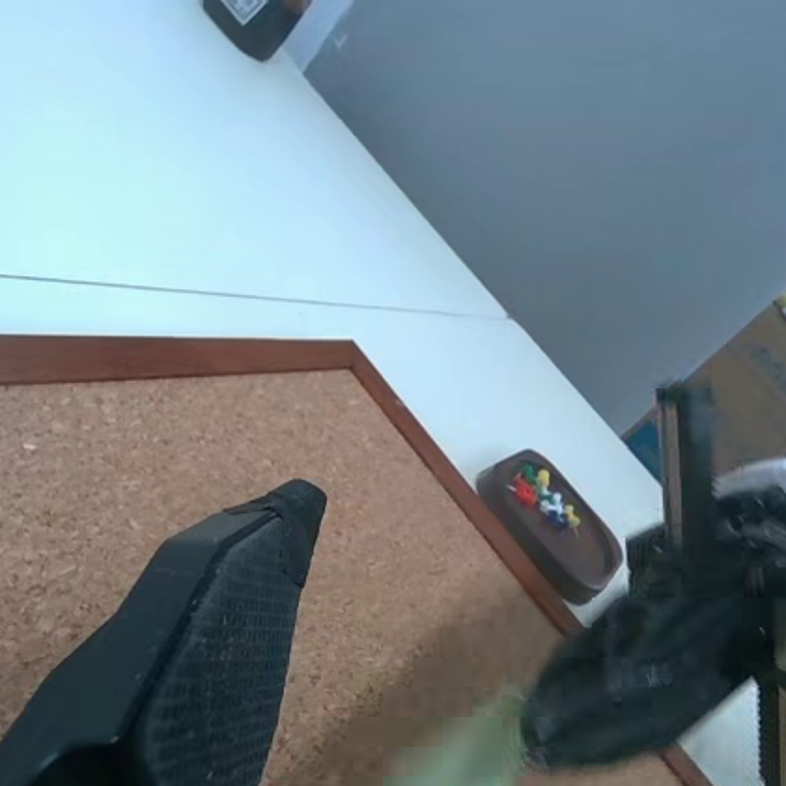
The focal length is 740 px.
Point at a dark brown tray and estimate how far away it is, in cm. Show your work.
Pixel: (579, 559)
Edge pixels: (501, 461), (604, 585)
Size in the image = sqrt((604 - 501)**2 + (585 - 461)**2) = 161 px
Real size ~ 8.7 cm
Depth = focal length * real size / size in the image = 740 * 8.7 / 161 = 40.0 cm
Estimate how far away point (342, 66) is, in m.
0.840
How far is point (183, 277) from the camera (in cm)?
33.1
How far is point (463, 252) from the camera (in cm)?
84.3
